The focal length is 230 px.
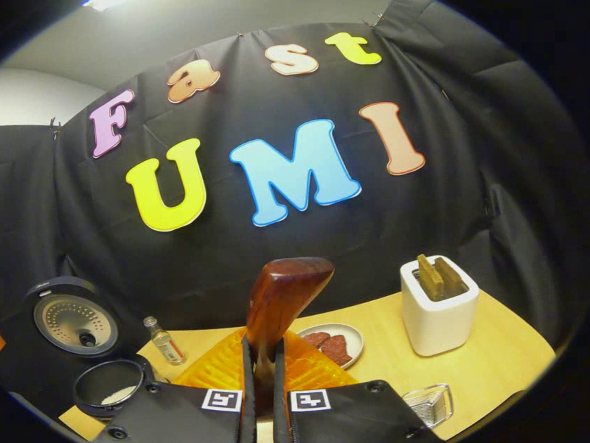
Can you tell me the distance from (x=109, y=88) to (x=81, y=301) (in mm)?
1355

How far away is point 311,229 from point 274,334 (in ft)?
2.089

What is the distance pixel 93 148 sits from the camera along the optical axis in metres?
0.730

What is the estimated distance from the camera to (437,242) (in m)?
0.727

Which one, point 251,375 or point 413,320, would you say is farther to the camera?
point 413,320

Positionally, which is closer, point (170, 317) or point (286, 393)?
point (286, 393)

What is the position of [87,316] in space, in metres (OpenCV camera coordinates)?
(-0.405, 0.211, 0.264)

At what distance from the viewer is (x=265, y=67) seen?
69.5 centimetres

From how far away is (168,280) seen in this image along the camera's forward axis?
2.434 ft

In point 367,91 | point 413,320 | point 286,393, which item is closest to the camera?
point 286,393

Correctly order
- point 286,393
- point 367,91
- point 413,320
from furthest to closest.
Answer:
point 367,91, point 413,320, point 286,393

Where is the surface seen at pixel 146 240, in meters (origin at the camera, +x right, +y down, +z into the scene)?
(-0.568, 0.080, 0.733)

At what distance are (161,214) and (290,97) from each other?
674 mm

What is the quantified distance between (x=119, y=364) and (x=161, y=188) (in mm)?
683

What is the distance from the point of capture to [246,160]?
0.718 metres

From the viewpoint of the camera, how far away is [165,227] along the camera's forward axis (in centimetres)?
71.4

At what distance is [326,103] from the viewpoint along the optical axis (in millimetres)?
705

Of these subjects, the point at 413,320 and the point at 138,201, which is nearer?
the point at 413,320

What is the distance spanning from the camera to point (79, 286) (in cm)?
25.2

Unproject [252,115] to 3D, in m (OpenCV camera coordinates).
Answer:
(-0.137, -0.427, 0.711)

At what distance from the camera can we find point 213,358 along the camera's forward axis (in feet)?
0.283

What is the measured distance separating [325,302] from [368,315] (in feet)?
0.658

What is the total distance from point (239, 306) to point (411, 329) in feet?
1.941
